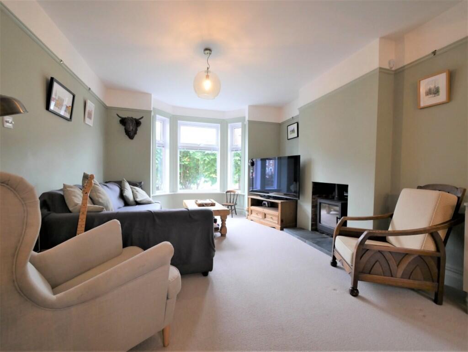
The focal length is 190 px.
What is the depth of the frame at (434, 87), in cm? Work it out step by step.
Edges: (448, 70), (417, 107)
Actual span ≈ 47.2 cm
Span in the image = √((448 − 417)² + (107 − 70)²) = 48 px
Depth = focal length × actual span ÷ span in the image = 190 × 47.2 ÷ 48 = 186.8 cm
